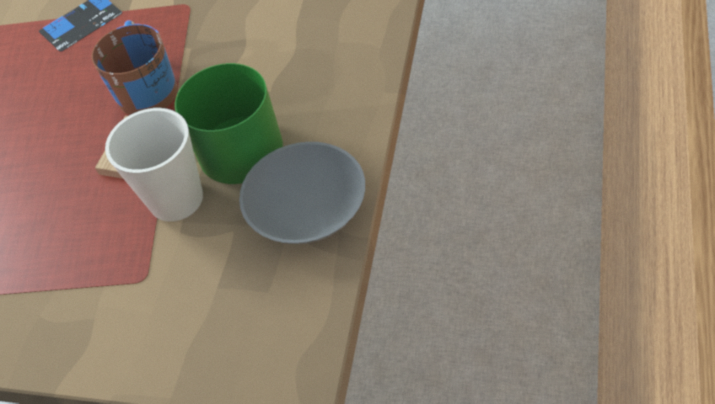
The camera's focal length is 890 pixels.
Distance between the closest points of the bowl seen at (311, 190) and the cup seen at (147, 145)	43 millimeters
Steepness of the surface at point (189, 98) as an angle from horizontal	90°
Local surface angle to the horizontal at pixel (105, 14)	0°
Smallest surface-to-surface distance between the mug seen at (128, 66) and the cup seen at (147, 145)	83 millimeters
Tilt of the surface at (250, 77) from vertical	0°
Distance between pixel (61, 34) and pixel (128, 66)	131 millimeters
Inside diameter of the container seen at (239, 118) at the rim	84 millimeters
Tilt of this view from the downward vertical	38°
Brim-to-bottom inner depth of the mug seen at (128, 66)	64 millimeters
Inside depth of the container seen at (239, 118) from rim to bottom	73 millimeters
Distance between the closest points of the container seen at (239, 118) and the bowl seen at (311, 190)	6 millimeters
